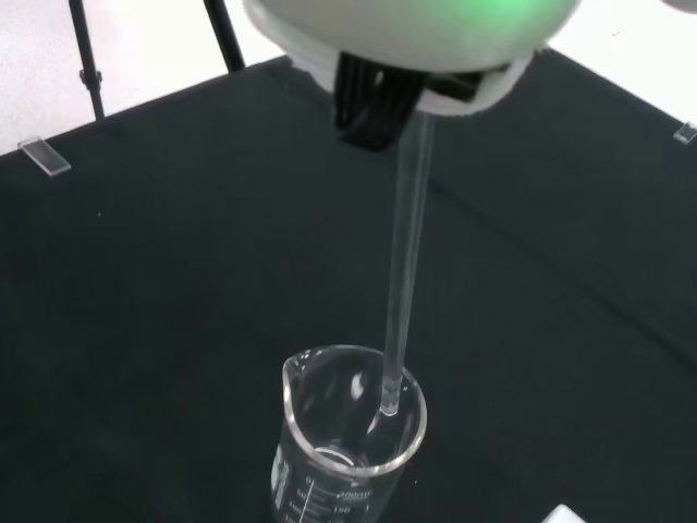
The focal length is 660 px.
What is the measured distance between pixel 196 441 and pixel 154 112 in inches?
12.96

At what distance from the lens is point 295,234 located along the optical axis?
1.710 ft

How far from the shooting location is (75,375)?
0.403 meters

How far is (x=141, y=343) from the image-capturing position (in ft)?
1.401

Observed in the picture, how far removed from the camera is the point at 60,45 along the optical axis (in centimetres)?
118.3

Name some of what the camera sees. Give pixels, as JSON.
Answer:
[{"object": "glass rod", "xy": [404, 269]}, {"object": "clear glass beaker", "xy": [346, 438]}]

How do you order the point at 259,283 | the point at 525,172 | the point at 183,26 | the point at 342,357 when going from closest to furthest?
1. the point at 342,357
2. the point at 259,283
3. the point at 525,172
4. the point at 183,26

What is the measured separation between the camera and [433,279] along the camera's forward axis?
1.687 feet

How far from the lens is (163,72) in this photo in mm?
1246

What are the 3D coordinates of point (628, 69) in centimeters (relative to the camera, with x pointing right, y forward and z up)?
(34.1, 82.6, 23.8)

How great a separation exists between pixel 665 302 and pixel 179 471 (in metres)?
0.398

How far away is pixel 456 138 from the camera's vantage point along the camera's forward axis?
65.4 centimetres

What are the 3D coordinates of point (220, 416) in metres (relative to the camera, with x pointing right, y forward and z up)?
(-0.079, 0.401, -0.093)

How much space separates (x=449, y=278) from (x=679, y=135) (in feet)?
1.274

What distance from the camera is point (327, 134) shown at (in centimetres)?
62.2

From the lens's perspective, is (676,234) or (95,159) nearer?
(95,159)

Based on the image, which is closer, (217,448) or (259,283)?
(217,448)

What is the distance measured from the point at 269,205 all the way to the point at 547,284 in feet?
0.761
